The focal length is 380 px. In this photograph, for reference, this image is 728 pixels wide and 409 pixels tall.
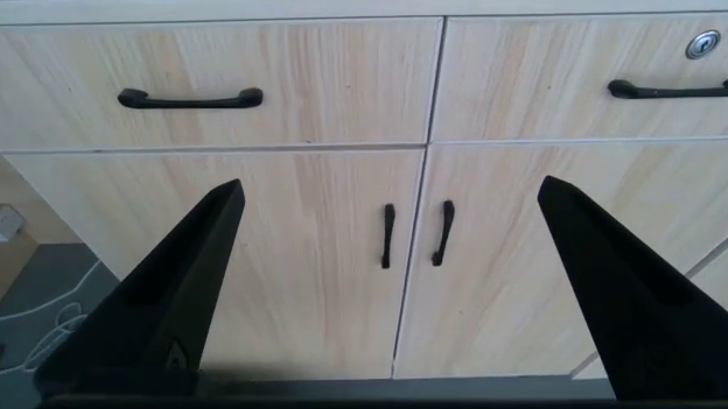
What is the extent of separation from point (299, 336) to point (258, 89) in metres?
0.591

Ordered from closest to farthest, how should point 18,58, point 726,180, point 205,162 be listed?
point 18,58 < point 205,162 < point 726,180

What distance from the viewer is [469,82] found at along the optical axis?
35.9 centimetres

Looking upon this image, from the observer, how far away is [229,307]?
26.85 inches

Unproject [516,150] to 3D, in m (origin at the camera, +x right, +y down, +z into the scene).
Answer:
(0.173, -0.061, 0.433)

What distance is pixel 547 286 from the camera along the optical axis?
689mm

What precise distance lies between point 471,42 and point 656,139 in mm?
283

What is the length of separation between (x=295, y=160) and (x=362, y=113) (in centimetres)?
9.2

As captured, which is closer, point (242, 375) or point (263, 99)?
point (263, 99)

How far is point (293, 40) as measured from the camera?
12.37 inches

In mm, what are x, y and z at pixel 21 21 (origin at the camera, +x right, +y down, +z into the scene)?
(-262, -141, 291)

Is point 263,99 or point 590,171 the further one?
point 590,171

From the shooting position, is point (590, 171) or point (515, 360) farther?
point (515, 360)

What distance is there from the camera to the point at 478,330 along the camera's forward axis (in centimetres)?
81.6

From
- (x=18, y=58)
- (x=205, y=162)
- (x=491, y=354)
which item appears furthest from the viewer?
(x=491, y=354)

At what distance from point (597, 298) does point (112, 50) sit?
1.230 ft

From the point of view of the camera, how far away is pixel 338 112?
37.0 centimetres

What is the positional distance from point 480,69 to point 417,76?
5.9 centimetres

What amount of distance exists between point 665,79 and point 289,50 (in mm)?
369

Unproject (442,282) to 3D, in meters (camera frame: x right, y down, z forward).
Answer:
(0.132, 0.132, 0.639)

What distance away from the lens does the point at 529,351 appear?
0.945 meters

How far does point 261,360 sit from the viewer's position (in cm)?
91.0

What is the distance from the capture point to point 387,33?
31.7 centimetres
